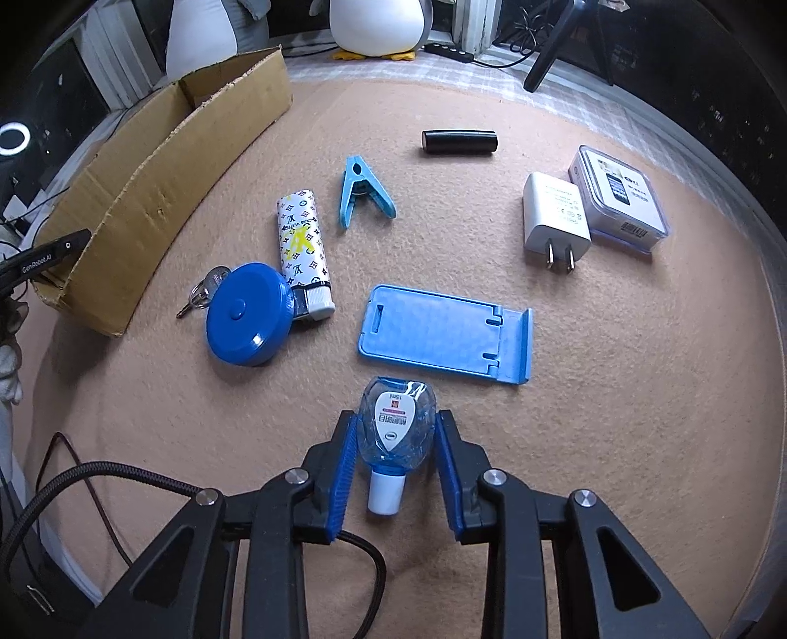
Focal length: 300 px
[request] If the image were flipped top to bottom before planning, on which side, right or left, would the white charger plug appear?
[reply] Right
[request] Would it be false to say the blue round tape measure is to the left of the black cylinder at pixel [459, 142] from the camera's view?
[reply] No
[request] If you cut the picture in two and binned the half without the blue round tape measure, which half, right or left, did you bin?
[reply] Right
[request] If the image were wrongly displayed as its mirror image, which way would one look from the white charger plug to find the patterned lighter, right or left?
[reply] Right
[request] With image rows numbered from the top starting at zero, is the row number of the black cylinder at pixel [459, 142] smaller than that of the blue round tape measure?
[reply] Yes
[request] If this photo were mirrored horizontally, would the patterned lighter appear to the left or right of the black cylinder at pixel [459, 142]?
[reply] Right
